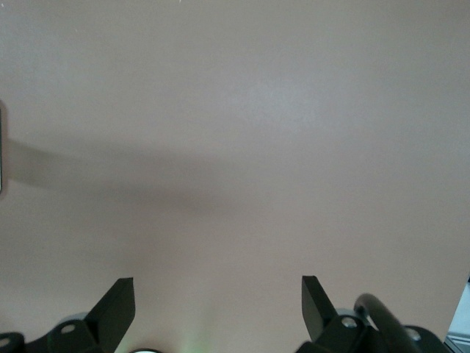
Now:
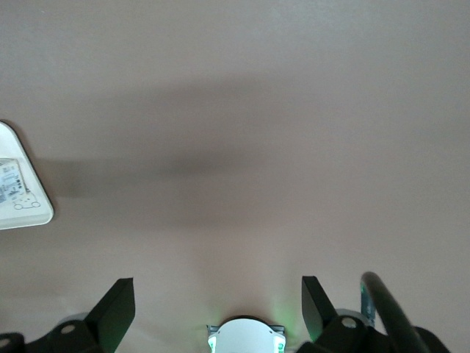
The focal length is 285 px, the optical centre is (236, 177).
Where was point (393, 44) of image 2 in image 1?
[327, 140]
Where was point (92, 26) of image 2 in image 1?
[112, 53]
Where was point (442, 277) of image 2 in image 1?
hidden
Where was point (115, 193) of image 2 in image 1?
[72, 191]
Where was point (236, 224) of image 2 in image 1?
[173, 250]
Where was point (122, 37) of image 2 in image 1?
[133, 69]
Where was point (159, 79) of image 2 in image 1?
[151, 109]
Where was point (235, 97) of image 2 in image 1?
[206, 141]
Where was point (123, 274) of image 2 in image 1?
[43, 277]
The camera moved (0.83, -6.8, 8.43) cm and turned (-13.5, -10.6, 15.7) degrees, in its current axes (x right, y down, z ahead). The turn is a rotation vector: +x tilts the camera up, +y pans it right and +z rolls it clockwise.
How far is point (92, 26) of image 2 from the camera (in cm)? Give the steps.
Match in image 1: (112, 53)
Lens distortion: small
Corrected for the turn = (112, 53) rotated by (13.5, 10.6, -15.7) degrees = (120, 12)
Disparity in x = 120 - 92 = 28 px
Pixels from centre = 120 - 236 = -116 px
Depth = (focal length * move right - pixels from centre * move ahead) / disparity = (285 * 0.83 - (-116) * 8.43) / 28 = (236.55 - (-977.88)) / 28 = 1214.43 / 28 = 43.4 cm
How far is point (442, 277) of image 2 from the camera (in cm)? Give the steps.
Match in image 1: hidden, so can't triangulate
Estimated depth: about 57.3 cm
